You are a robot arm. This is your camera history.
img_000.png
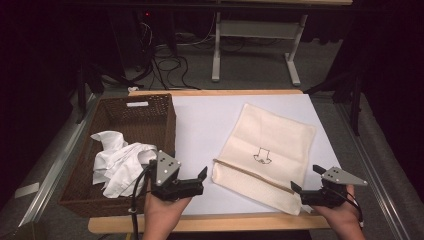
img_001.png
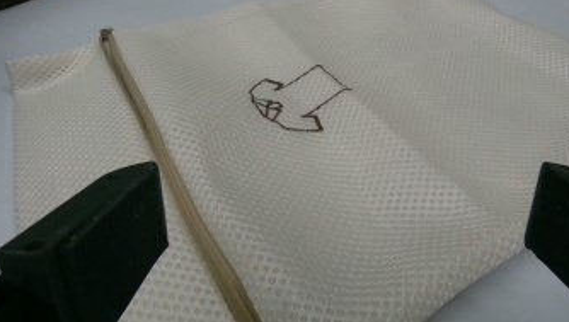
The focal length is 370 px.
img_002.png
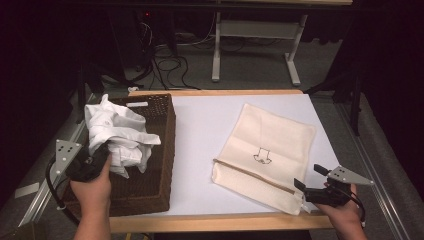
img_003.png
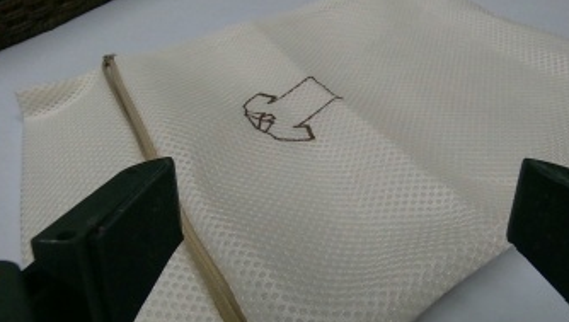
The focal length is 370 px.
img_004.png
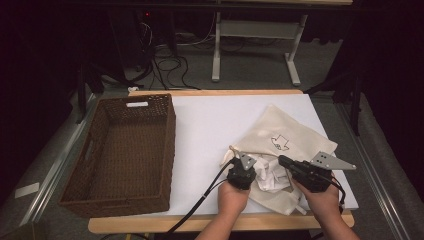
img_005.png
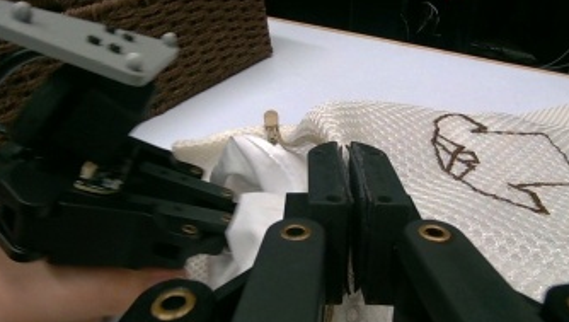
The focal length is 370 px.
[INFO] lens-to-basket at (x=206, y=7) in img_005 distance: 41.9cm
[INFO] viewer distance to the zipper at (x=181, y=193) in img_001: 18.3cm
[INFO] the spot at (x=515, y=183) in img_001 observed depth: 18.7cm
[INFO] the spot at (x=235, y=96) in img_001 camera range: 24.3cm
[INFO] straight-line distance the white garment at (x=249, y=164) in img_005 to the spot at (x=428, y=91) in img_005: 27.1cm
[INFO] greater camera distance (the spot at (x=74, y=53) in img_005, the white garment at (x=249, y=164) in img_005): The white garment at (x=249, y=164) in img_005
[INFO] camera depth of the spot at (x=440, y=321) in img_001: 14.9cm
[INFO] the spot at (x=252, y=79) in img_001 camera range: 25.6cm
